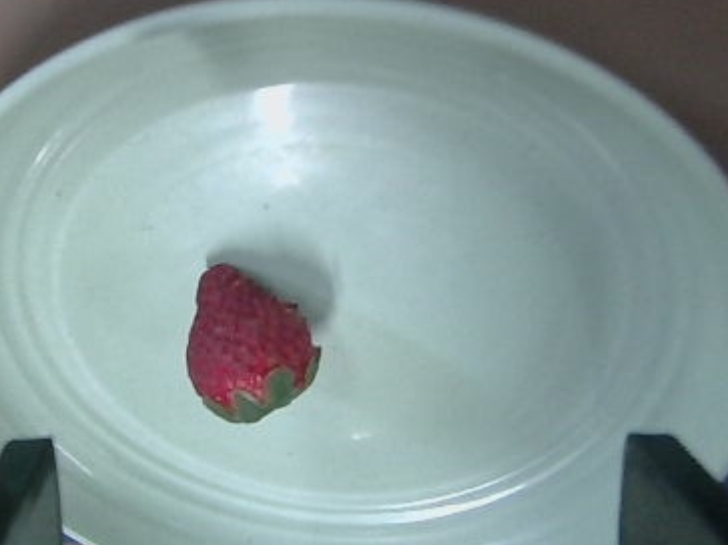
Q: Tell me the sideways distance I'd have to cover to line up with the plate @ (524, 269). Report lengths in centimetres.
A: Something like 4 centimetres right.
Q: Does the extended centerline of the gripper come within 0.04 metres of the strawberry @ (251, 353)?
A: yes
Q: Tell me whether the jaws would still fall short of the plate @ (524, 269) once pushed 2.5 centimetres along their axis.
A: yes
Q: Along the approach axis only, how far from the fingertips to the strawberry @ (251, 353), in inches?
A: 2 inches more.
